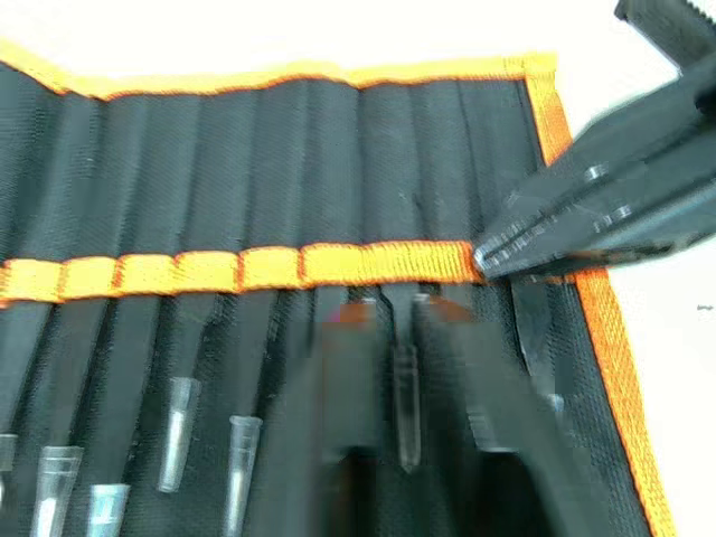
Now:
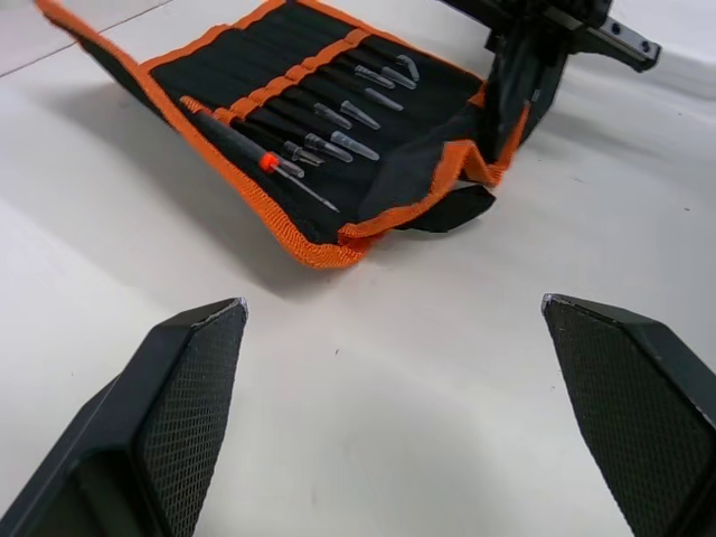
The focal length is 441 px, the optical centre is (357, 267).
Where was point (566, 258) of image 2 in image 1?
out of view
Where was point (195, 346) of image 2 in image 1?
on the gripper
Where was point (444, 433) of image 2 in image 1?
out of view
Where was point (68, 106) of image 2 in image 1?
out of view
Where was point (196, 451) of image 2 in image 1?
on the gripper
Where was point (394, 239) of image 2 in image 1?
out of view
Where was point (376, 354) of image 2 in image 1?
out of view
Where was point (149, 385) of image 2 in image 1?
on the gripper
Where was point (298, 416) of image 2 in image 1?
out of view
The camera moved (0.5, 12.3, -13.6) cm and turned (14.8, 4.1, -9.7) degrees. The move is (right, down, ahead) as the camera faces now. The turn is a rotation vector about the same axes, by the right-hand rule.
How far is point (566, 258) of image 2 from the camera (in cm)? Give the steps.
Same point in image 1: out of view, so can't triangulate
Depth: about 19.7 cm
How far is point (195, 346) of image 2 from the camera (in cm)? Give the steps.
Same point in image 1: it moves with the camera, so can't triangulate
Depth: about 7.2 cm
